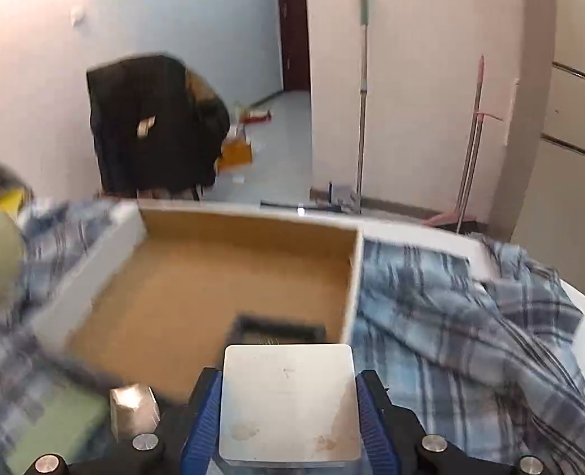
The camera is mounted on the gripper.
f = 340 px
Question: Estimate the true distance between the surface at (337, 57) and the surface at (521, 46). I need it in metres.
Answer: 0.826 m.

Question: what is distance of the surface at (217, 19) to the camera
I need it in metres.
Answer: 2.618 m.

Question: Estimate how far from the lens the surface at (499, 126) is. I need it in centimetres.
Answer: 127.5 cm.

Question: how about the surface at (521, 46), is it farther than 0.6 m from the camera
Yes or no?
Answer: Yes.

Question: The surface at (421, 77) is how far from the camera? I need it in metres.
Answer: 1.318 m.

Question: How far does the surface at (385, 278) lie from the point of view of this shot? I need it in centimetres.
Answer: 30.2 cm.

